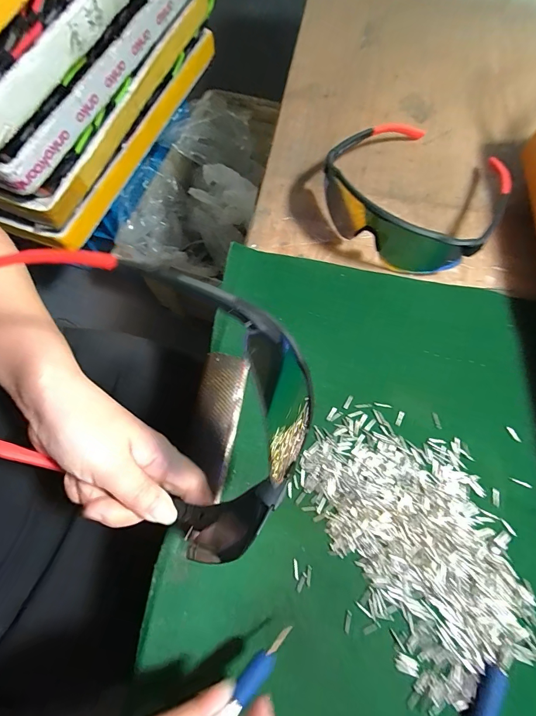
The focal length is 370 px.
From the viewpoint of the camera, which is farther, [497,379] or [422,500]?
[497,379]

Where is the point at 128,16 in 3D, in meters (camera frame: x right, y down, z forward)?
(-0.240, -0.591, 0.635)

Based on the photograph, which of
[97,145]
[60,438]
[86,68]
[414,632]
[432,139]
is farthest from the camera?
[97,145]

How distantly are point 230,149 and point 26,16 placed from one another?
0.52 m

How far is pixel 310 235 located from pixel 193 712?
0.34 meters

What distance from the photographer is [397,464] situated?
26.9 centimetres

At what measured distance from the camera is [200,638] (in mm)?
235

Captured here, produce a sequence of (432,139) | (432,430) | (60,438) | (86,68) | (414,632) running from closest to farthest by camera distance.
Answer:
(60,438) → (414,632) → (432,430) → (432,139) → (86,68)

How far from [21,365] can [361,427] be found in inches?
9.19

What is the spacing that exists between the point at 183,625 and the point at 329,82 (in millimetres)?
528

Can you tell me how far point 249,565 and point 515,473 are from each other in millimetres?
205

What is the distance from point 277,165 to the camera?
36.5 centimetres

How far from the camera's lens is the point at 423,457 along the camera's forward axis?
272 mm

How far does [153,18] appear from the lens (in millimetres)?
684

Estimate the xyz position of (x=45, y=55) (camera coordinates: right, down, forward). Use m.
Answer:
(-0.314, -0.428, 0.522)

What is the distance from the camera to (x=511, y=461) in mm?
271

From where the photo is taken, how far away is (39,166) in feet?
1.99

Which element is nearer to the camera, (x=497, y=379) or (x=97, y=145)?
(x=497, y=379)

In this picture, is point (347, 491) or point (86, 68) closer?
point (347, 491)

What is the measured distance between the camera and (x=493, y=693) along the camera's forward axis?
0.22 m

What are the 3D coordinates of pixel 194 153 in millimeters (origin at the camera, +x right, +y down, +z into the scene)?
(-182, -508, 911)

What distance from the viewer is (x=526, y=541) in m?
0.25

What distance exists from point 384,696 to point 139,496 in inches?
7.64
